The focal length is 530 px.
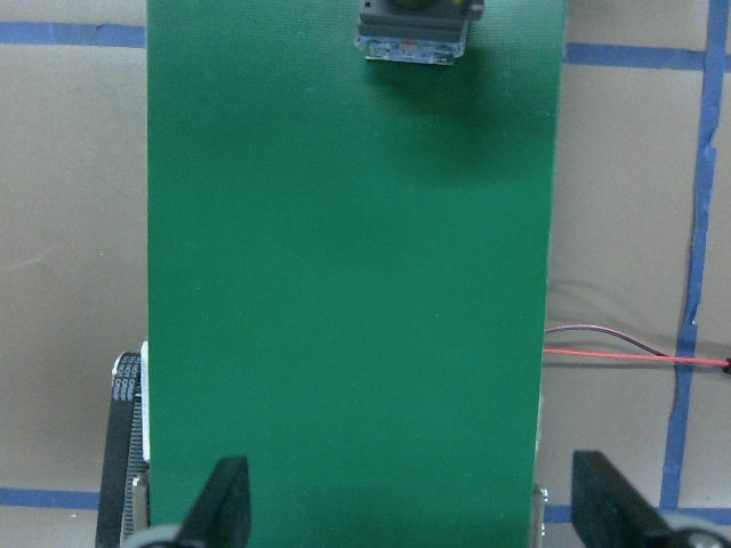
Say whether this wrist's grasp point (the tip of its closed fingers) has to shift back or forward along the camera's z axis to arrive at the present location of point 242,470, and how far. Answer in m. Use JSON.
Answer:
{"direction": "back", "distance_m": 0.022}

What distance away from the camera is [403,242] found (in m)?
0.194

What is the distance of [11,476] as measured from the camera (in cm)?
27.8

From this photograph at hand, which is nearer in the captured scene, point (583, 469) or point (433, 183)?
point (583, 469)

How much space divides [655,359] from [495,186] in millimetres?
151

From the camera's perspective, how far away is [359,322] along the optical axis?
0.198 m

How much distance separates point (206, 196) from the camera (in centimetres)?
19.1

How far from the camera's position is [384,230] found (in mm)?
194

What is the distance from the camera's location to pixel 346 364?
0.654 ft

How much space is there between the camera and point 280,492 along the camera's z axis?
0.672 feet

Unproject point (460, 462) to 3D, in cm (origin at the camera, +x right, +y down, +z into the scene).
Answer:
(3.4, 7.4, 20.3)

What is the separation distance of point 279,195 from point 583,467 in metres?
0.130

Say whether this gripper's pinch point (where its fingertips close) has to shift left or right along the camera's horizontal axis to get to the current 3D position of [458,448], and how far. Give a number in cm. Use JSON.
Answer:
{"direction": "right", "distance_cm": 2.2}

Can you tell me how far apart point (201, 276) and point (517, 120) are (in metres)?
0.128

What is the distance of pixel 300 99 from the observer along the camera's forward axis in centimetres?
18.9

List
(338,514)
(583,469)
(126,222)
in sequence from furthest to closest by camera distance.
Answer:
(126,222)
(338,514)
(583,469)

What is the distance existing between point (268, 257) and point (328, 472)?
0.282 ft

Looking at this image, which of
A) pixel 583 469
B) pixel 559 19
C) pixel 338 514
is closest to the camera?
pixel 583 469

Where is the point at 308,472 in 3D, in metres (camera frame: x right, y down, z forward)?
(-0.025, 0.078, 0.204)

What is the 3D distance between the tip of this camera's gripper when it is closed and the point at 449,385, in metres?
0.047

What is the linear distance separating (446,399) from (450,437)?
0.051ft

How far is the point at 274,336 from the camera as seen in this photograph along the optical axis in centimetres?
19.8

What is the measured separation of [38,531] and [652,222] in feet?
1.186

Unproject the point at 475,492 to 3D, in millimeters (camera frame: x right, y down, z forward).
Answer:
(40, 86, 205)

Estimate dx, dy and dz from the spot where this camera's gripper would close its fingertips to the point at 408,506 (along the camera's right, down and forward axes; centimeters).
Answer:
(0.3, 3.2, 4.6)

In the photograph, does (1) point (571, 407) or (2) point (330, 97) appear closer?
(2) point (330, 97)
